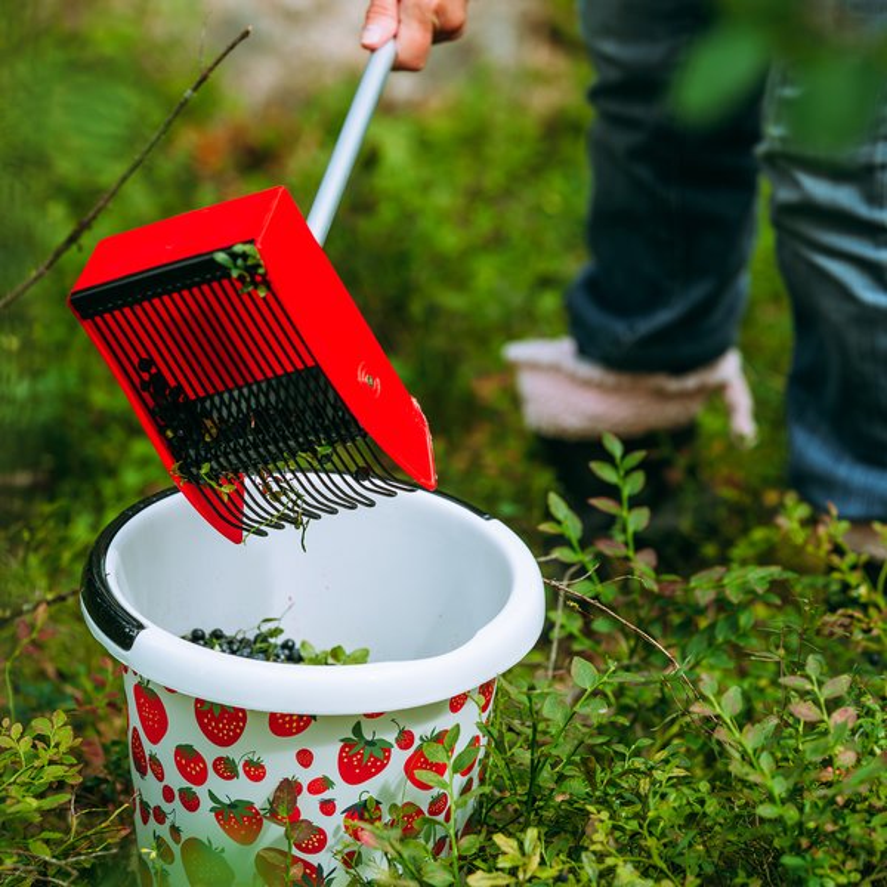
1. The handle shaft: less than 7 feet from camera?
Yes.
2. please estimate depth for the berry picker scoop
Measure in feet.
4.0 feet.
3. How far does the camera sit from the white bucket near (x=300, y=713)? Measure in feet.
3.7 feet.
